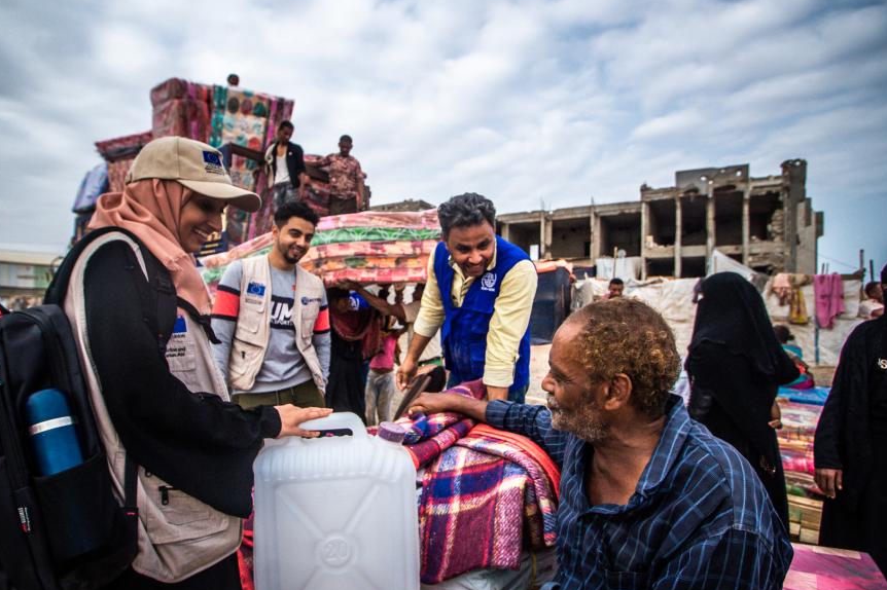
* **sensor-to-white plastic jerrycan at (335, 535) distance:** 110 cm
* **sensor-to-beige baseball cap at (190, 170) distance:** 107 cm
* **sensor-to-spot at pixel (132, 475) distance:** 93 cm
